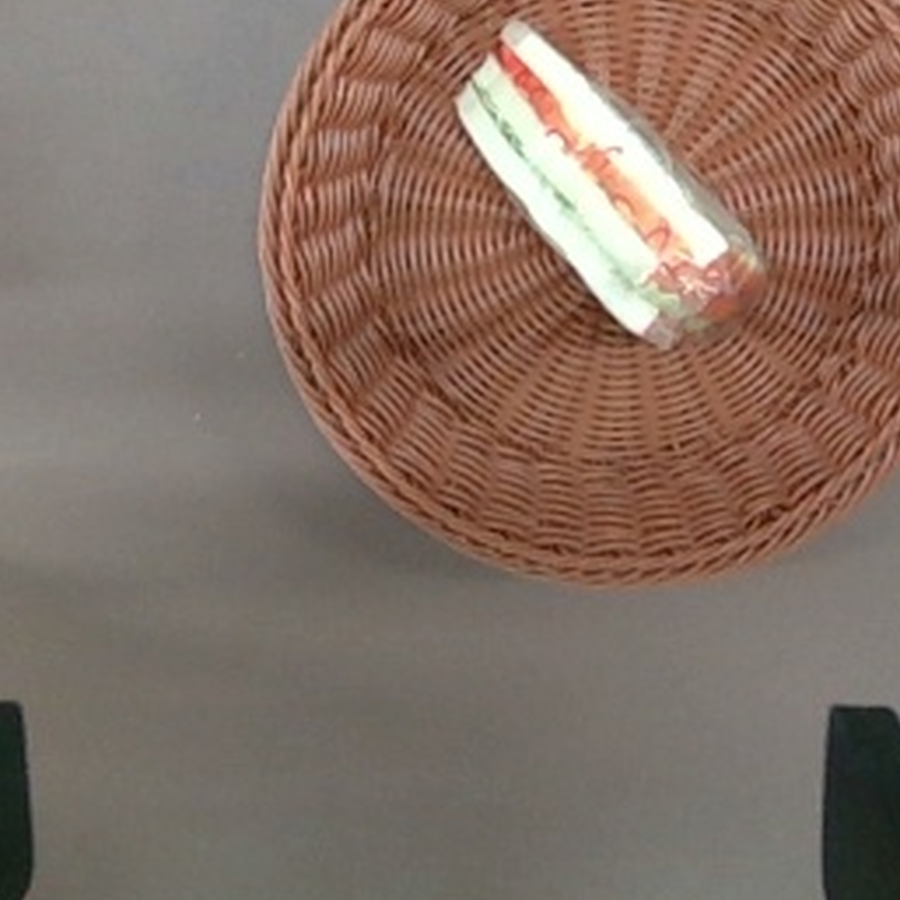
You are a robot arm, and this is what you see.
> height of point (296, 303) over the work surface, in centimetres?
5.3 centimetres.
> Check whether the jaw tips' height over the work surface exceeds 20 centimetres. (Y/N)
Y.
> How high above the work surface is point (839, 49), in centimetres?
2.8 centimetres.
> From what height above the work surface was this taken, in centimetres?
59.6 centimetres.
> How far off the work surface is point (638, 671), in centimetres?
0.0 centimetres.
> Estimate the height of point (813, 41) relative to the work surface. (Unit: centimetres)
2.1 centimetres.
